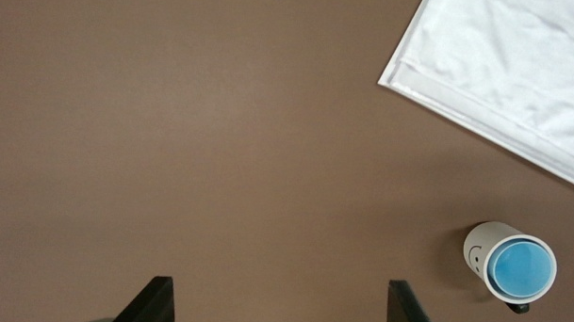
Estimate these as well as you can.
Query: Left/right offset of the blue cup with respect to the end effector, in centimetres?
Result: I'd say 29.6 cm right.
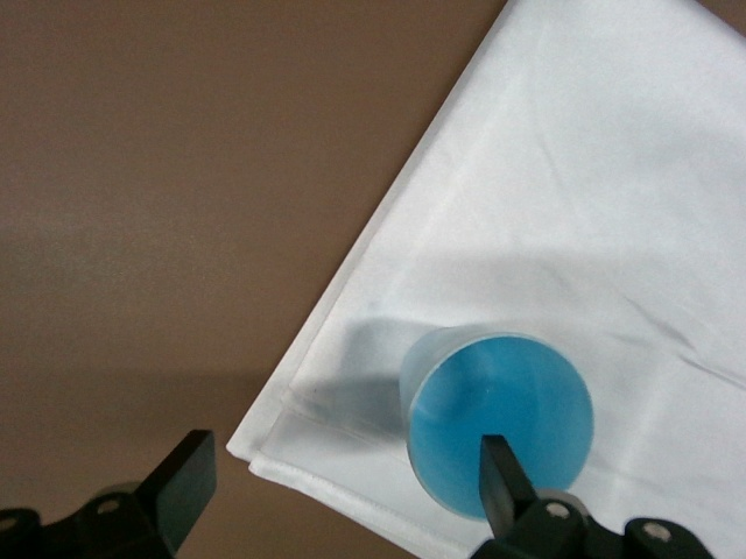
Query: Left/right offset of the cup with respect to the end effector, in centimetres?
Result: I'd say 6.5 cm right.
